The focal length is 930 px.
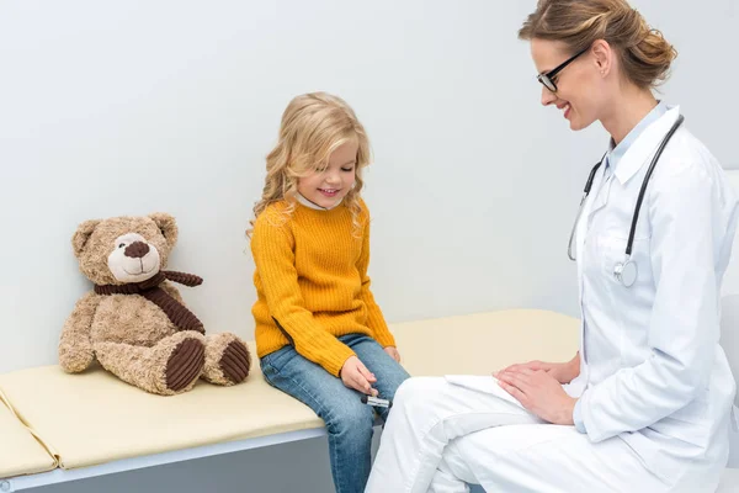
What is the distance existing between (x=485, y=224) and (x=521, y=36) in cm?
107

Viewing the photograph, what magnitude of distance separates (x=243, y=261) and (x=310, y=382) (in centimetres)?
54

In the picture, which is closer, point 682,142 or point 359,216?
point 682,142

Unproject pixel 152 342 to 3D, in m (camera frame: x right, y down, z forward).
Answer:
(-0.50, 0.22, 2.15)

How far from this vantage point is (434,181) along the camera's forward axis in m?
2.60

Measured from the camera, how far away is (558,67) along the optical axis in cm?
162

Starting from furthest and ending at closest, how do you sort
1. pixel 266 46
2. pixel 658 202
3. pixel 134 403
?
pixel 266 46
pixel 134 403
pixel 658 202

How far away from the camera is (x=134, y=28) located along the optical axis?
2.16 meters

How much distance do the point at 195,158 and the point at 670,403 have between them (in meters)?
1.30

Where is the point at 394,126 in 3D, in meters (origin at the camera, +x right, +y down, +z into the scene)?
(0.07, -0.33, 2.52)

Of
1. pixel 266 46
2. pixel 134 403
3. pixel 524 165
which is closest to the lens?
pixel 134 403

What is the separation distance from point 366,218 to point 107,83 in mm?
678

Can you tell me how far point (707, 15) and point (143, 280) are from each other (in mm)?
1910

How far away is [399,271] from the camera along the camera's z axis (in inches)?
103

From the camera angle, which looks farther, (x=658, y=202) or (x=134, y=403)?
(x=134, y=403)

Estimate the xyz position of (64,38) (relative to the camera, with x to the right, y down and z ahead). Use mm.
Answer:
(-690, -470, 2105)

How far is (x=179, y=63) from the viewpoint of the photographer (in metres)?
2.22

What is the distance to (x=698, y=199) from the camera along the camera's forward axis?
145 centimetres

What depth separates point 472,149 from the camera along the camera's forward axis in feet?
8.68

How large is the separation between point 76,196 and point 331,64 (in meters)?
0.72

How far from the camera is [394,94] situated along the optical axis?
250 centimetres

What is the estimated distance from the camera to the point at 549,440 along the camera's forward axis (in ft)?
5.10
